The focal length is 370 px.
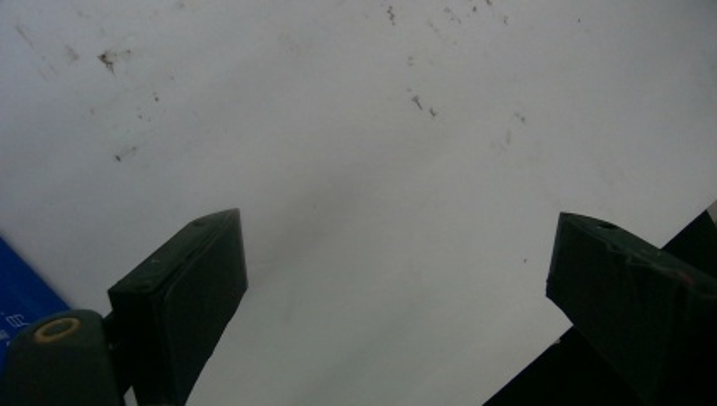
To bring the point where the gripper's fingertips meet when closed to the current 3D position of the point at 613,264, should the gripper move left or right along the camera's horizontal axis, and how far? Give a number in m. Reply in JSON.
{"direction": "right", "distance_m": 0.040}

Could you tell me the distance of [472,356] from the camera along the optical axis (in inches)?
8.14

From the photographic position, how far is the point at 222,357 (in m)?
0.179

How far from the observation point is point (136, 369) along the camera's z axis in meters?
0.062

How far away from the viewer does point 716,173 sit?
231 mm

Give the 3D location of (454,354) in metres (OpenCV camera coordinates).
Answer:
(0.053, 0.084, 0.204)

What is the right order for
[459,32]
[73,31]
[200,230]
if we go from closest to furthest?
[200,230] → [73,31] → [459,32]

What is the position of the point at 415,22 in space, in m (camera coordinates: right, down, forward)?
(0.028, -0.091, 0.185)

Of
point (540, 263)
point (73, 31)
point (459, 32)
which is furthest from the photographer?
point (540, 263)

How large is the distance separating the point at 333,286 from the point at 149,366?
128mm

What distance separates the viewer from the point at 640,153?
0.218 meters

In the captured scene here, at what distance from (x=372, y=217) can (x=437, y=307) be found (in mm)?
62

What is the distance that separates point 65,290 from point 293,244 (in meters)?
0.103

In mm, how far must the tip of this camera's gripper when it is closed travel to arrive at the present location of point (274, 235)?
84

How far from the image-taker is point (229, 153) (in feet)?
0.566

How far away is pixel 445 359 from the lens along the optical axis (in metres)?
0.203

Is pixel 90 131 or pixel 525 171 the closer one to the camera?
pixel 90 131

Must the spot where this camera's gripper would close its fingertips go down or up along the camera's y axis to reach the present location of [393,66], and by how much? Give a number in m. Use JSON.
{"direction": "up", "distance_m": 0.076}

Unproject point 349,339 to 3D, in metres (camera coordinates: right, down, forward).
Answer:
(-0.005, 0.071, 0.191)

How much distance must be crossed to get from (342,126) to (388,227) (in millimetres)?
57

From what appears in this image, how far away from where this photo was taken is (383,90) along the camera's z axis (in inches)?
7.27

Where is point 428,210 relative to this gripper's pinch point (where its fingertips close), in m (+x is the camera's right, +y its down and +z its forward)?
(0.027, -0.004, 0.081)

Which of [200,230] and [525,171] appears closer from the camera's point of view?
[200,230]

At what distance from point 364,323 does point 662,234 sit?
0.194 meters

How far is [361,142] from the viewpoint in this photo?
0.605 feet

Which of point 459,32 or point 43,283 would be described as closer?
point 43,283

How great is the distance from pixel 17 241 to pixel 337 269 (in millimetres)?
141
